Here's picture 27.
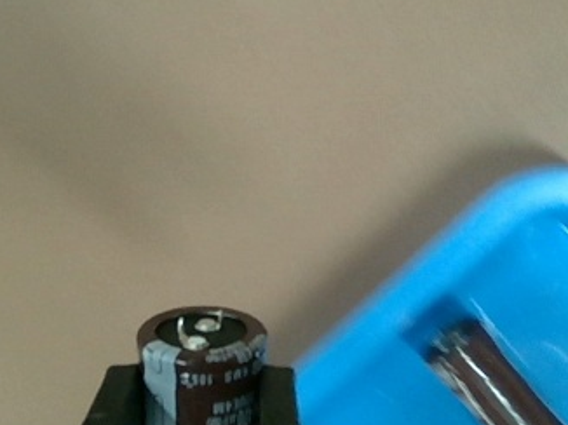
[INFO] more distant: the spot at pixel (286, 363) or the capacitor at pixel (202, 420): The spot at pixel (286, 363)
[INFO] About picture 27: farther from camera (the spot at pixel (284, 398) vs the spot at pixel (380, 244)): The spot at pixel (380, 244)
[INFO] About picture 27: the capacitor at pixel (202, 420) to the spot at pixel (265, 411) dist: 1.4 cm
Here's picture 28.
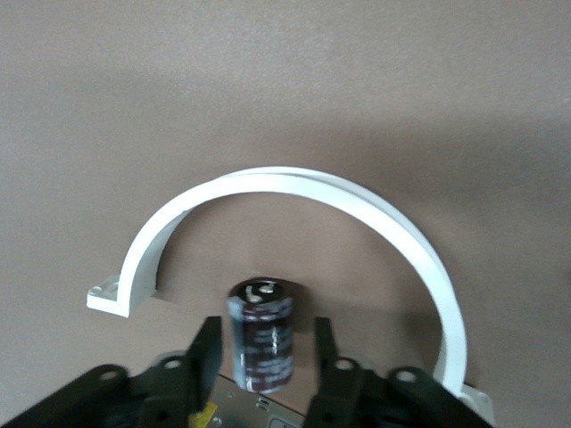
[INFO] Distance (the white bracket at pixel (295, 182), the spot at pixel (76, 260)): 14.9 cm
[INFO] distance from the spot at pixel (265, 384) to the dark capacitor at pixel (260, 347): 1.8 cm
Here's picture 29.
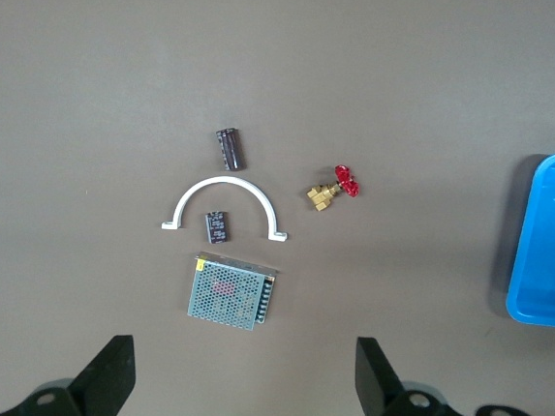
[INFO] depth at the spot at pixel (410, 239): 60.1 cm
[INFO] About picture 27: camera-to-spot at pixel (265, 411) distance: 14.2 cm
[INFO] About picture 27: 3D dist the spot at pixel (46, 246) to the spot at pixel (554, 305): 23.1 cm
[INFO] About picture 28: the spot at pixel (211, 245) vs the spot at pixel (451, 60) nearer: The spot at pixel (451, 60)
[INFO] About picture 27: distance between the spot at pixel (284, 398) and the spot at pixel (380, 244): 16.0 cm
